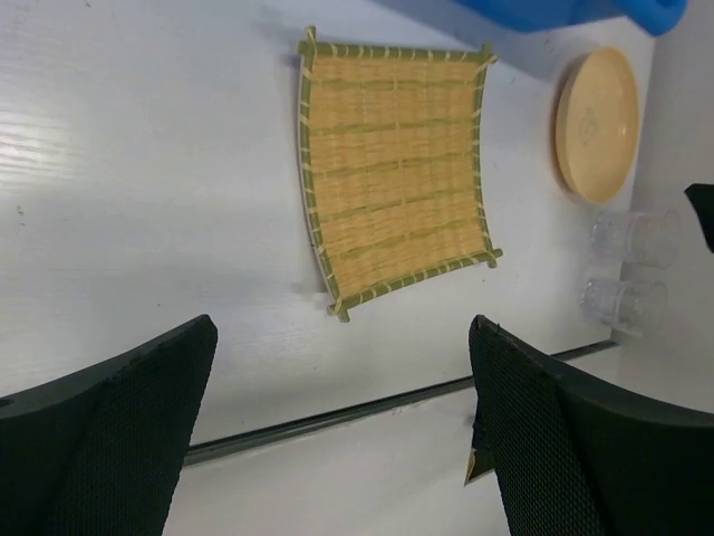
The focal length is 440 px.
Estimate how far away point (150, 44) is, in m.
0.267
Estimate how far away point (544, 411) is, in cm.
8.8
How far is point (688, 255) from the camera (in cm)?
67.1
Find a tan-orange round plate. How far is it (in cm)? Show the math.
Position in the image: (598, 108)
Endpoints: (597, 50), (597, 203)
Size in pixels = 203 − 50 = 153 px
Real size ≈ 19.5 cm
Depth = focal length × real size / size in pixels = 440 × 19.5 / 153 = 56.1 cm
